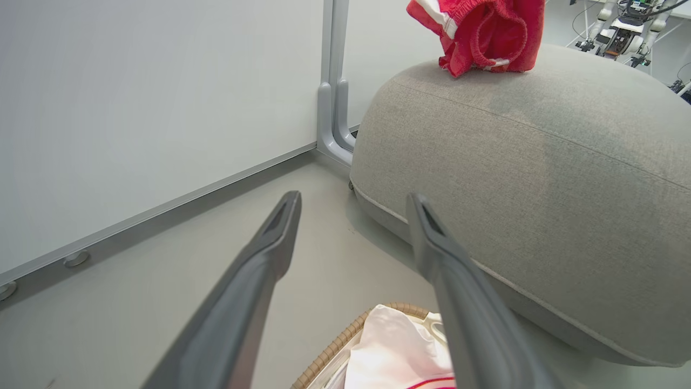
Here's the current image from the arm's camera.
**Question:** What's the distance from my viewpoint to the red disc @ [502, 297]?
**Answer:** I can't find the red disc in this picture.

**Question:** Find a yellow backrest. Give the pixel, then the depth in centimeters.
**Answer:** I don't see any yellow backrest in this image.

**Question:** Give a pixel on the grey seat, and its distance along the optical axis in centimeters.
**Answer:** [540, 178], 30.3 centimeters

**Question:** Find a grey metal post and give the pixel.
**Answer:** [335, 81]

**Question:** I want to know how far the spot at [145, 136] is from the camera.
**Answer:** It's roughly 39.5 centimeters from the lens.

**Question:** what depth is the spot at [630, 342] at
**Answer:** 28.1 centimeters.

